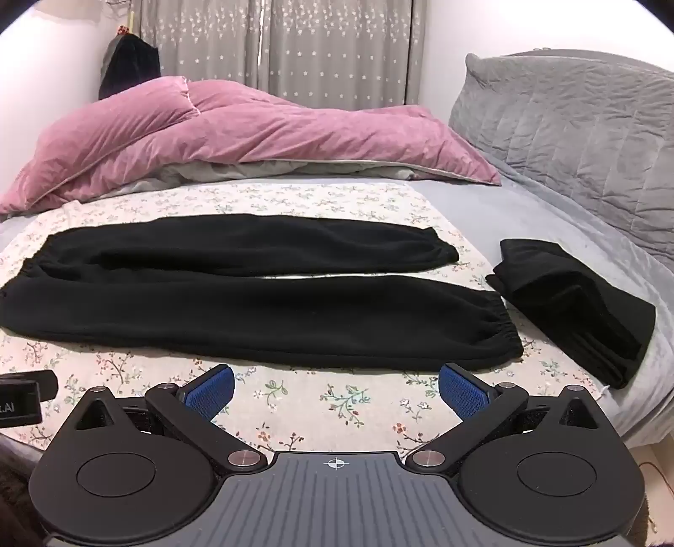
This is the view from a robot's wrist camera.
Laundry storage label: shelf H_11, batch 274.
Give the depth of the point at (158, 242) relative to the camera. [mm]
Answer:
Around 456 mm
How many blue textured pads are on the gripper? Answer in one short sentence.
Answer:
There are two blue textured pads.
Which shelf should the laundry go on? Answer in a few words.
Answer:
Shelf H_11
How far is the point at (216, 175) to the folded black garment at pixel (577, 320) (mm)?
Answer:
Around 902 mm
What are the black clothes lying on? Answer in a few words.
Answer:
A bed with a floral sheet
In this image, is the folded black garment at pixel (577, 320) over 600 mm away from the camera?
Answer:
No
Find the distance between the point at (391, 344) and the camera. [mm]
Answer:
Around 321 mm
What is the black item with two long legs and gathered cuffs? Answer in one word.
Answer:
Trousers
